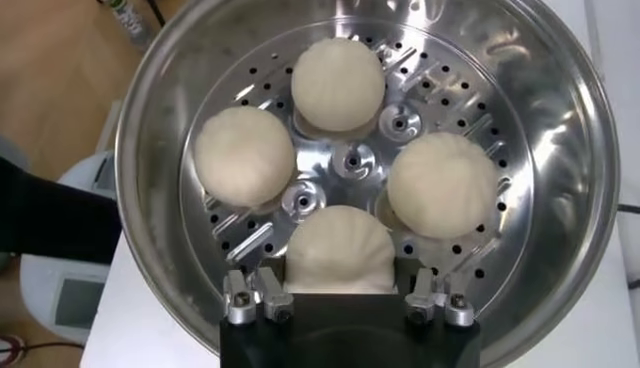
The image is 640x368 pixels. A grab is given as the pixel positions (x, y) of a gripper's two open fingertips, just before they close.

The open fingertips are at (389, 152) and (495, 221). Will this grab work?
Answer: Yes

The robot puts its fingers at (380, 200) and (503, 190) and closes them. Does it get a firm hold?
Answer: Yes

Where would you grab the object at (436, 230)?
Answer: [[391, 148], [490, 230]]

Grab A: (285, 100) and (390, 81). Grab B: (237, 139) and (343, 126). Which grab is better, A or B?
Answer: A

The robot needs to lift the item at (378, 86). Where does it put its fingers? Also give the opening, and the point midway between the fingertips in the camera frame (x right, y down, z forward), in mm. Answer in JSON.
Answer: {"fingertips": [[284, 97], [393, 88]], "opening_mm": 90, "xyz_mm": [12, -76, 270]}

